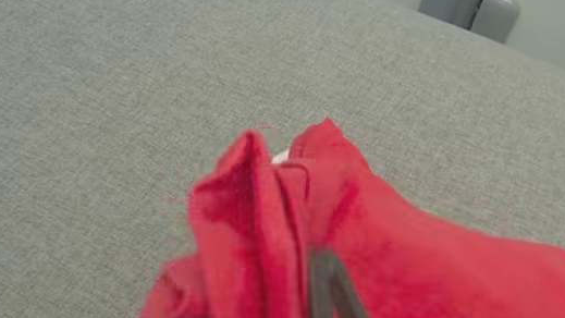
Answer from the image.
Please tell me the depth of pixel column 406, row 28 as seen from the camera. About 0.316 meters.
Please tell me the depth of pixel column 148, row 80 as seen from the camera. About 0.251 meters.
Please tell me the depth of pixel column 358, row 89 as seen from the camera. About 0.265 meters.
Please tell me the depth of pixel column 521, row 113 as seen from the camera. About 0.272 meters.
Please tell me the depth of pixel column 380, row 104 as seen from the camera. About 0.260 meters.
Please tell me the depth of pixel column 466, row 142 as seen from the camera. About 0.250 meters.
